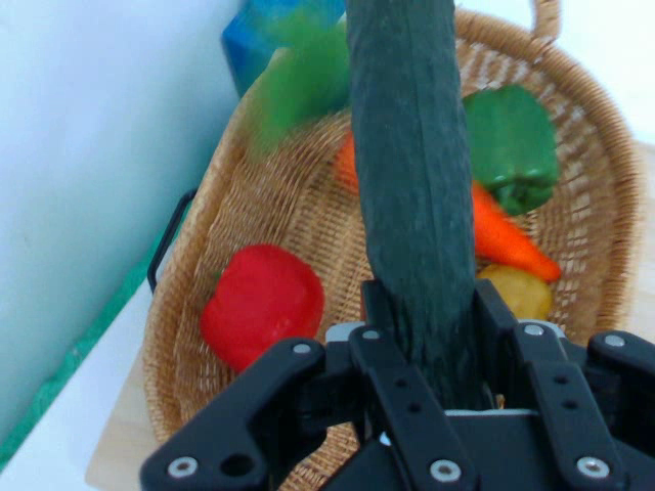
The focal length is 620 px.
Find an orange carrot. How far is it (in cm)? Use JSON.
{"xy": [508, 240], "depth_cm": 39.6}
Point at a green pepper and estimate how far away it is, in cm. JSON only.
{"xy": [512, 142], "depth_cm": 39.8}
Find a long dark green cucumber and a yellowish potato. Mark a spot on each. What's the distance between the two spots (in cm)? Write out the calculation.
Long dark green cucumber: at (409, 174), depth ≈ 16.1 cm
Yellowish potato: at (519, 291), depth ≈ 37.0 cm
Offset across the image ≈ 10.3 cm
Depth offset = 37.0 - 16.1 = 20.9 cm
Straight-line distance = √(offset across the image² + depth offset²) = √(10.3² + 20.9²) = 23.3 cm
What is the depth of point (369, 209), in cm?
16.9
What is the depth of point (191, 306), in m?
0.394
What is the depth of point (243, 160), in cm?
42.2
